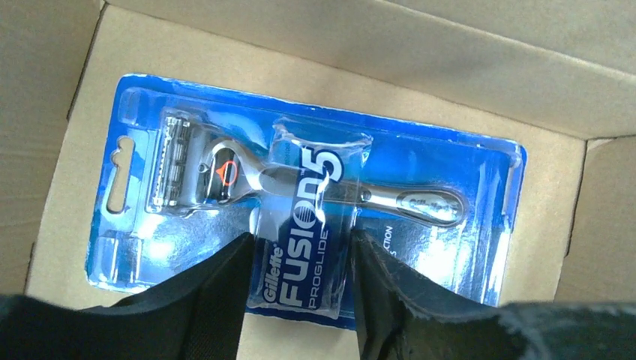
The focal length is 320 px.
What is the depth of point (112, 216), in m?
0.152
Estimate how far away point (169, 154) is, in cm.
14.7
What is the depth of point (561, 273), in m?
0.160
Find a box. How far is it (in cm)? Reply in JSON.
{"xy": [506, 69], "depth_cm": 11.4}
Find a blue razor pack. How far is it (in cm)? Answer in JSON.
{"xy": [286, 170], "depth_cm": 13.2}
